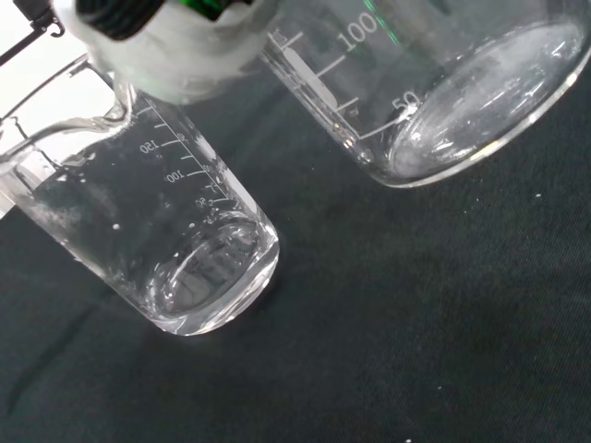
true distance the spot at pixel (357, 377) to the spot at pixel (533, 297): 5.5 centimetres.
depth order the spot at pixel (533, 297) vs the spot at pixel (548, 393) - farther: The spot at pixel (533, 297).
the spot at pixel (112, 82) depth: 16.9 centimetres.
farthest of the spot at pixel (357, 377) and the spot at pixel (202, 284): The spot at pixel (202, 284).
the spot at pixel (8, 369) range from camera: 27.7 centimetres.
